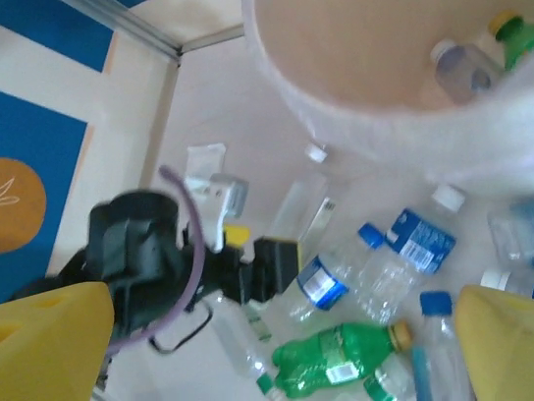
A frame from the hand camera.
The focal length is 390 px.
(1) hmm, the green bottle located at 526,32... left of my hand or right?
Solution: Right
(2) hmm, the white-capped bottle located at 462,67... left of my hand or right?
Solution: Right
(3) Along the tool's pointing axis, how far past the tip is the green bottle located at 526,32?
Solution: 14.1 inches
(4) Project the fingertip-to-white-capped bottle located at 462,67 vector onto the approach axis: how long is it?
Solution: 14.8 inches
